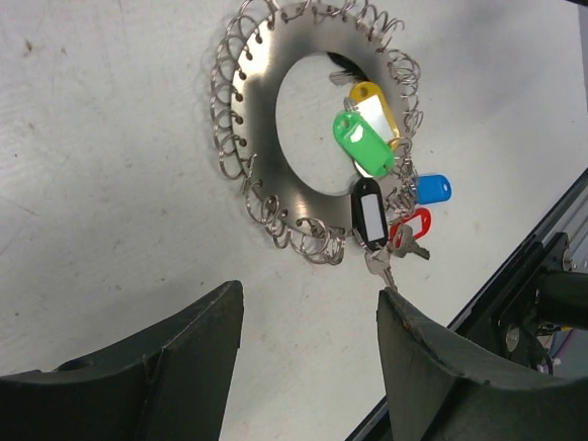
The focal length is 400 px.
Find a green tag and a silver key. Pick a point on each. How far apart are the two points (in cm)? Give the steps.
Green tag: at (354, 134), depth: about 25.4 cm
Silver key: at (379, 263), depth: about 28.6 cm
Difference across the image: about 8.6 cm
Depth difference = 28.6 - 25.4 = 3.2 cm
Distance = sqrt(difference across the image^2 + depth difference^2) = sqrt(8.6^2 + 3.2^2) = 9.2 cm
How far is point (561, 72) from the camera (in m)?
0.48
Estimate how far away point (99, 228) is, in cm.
17.0
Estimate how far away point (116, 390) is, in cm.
6.2
